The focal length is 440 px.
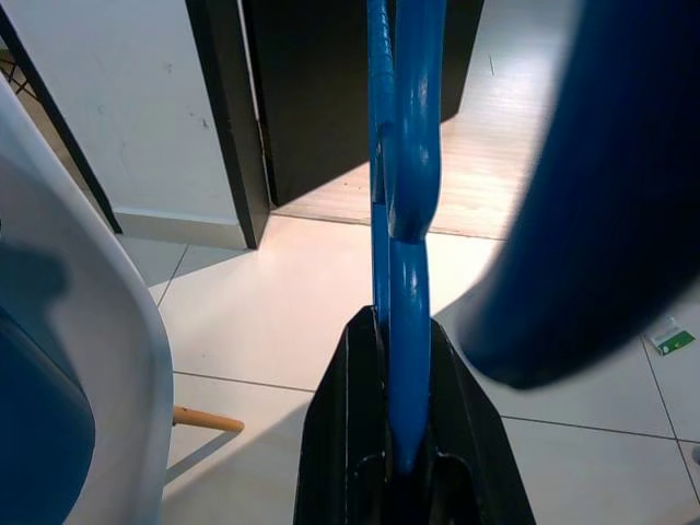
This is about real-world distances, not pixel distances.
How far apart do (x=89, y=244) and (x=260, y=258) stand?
727mm

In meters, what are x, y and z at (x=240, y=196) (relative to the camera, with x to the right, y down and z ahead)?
(-0.259, -0.145, 1.040)

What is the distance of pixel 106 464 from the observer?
418 mm

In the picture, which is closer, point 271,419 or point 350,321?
point 350,321

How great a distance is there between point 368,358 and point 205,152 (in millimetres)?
957

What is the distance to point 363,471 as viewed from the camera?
6.2 cm

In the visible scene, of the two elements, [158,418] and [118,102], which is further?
[118,102]

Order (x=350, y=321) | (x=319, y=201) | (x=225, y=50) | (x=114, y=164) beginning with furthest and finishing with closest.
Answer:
(x=319, y=201)
(x=114, y=164)
(x=225, y=50)
(x=350, y=321)

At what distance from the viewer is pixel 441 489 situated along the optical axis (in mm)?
64

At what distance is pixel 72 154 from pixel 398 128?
116.0 cm

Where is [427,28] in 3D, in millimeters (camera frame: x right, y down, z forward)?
(11, -32, 62)

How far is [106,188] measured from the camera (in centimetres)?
107.6

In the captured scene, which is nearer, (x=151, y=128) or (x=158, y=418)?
(x=158, y=418)

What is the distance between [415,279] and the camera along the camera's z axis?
0.219 ft

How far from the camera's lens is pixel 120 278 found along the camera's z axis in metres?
0.420

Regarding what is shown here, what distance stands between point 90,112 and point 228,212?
351 millimetres

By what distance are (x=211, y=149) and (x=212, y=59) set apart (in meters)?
0.196

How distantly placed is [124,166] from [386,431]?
3.627ft

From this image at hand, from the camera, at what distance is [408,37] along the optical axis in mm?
63

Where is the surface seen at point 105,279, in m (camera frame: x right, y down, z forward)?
(-0.227, 0.020, 0.409)

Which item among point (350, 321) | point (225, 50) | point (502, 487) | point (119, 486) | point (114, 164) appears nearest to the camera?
point (502, 487)

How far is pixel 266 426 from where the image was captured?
2.795ft

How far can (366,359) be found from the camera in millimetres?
81
